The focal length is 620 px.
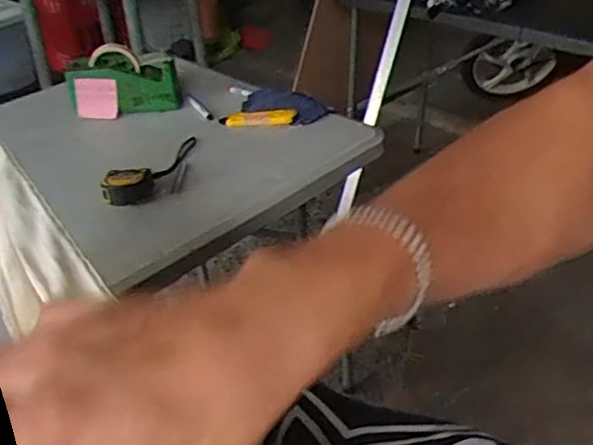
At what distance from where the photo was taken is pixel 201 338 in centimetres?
20.4

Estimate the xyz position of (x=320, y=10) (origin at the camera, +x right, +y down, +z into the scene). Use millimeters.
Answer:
(70, -627, 1823)

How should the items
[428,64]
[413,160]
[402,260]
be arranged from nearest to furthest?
[402,260]
[428,64]
[413,160]

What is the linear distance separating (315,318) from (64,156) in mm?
1015

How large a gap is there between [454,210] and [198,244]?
62.1cm

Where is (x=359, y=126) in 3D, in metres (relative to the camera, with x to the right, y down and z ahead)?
(0.116, -0.175, 1.128)

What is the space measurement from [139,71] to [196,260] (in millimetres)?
520

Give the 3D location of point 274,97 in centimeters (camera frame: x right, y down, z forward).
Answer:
(-4.3, -24.0, 118.6)

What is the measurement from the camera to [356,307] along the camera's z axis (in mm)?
222

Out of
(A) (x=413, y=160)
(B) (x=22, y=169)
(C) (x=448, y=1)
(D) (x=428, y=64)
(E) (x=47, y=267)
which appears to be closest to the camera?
(E) (x=47, y=267)

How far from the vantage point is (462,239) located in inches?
10.06

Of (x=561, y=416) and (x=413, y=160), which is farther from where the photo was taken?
(x=413, y=160)

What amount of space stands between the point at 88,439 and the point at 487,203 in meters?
0.18

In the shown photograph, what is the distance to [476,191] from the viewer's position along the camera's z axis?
0.27 m

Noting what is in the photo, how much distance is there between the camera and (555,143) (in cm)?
27.5

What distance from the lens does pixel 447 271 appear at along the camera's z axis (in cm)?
25.4

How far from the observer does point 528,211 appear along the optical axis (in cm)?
27.1

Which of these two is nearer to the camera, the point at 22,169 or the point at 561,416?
the point at 22,169

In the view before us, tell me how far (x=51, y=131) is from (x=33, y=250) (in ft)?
2.49

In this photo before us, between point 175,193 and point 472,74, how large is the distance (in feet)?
7.12

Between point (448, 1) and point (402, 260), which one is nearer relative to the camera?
point (402, 260)

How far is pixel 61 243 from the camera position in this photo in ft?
1.40

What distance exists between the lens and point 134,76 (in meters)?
1.18
